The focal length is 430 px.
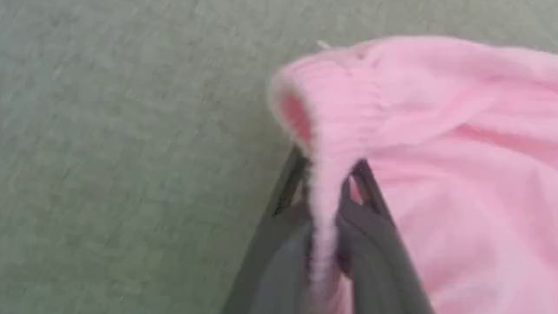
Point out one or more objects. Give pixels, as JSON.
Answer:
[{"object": "stretchy waistband", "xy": [347, 93]}]

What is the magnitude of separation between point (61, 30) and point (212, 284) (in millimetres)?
88

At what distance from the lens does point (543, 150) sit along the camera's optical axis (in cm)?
15.8

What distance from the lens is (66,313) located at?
0.117 m

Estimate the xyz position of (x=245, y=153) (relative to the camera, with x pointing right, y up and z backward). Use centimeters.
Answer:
(-1.1, 0.1, -13.7)

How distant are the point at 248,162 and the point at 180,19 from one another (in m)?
0.052

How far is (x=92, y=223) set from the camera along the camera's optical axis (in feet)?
0.401

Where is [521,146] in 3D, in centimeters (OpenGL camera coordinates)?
(9.3, 0.4, -15.7)

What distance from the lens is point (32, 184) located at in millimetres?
119

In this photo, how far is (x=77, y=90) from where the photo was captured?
12.6cm

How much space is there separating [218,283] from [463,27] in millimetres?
143

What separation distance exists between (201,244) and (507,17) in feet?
0.551

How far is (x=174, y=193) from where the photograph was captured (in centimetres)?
12.9

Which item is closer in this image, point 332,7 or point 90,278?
point 90,278

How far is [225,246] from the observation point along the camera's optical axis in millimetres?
131

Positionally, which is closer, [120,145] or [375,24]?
[120,145]

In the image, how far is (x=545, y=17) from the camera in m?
0.197
